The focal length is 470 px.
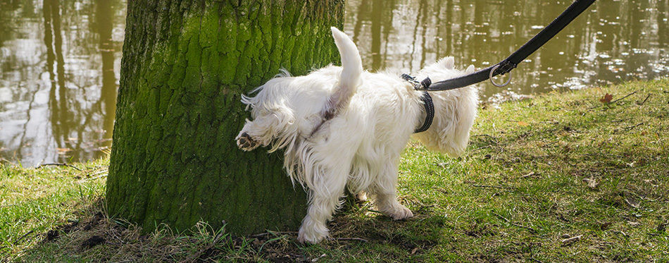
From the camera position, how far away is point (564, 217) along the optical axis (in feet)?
10.5

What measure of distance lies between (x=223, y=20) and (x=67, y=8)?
11.4 metres

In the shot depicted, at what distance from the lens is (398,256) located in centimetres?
277

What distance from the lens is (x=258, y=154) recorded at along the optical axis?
274cm

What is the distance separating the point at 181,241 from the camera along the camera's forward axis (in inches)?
105

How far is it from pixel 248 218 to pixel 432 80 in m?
1.57

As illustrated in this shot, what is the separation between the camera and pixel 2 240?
2.80m

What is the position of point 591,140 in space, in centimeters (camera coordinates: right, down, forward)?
(236, 8, 436)

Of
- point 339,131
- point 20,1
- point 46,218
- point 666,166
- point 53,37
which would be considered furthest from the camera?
point 20,1

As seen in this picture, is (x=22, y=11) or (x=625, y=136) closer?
(x=625, y=136)

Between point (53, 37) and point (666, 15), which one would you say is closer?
point (53, 37)

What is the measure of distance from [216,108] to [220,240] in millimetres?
750

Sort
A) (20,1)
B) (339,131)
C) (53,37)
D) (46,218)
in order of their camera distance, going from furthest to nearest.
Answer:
(20,1), (53,37), (46,218), (339,131)

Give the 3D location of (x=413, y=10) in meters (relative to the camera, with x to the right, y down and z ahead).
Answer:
(2.41, -3.68, 14.38)

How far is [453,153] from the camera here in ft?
11.6

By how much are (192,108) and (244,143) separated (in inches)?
15.8

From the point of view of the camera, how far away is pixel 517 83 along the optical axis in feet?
28.5

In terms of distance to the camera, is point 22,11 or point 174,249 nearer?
point 174,249

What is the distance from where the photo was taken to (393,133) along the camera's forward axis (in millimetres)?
2932

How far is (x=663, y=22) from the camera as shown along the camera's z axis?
515 inches

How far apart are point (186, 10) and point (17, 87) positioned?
6327mm

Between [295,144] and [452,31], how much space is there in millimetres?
10176

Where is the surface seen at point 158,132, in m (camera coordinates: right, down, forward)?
(-1.00, 0.01, 2.68)
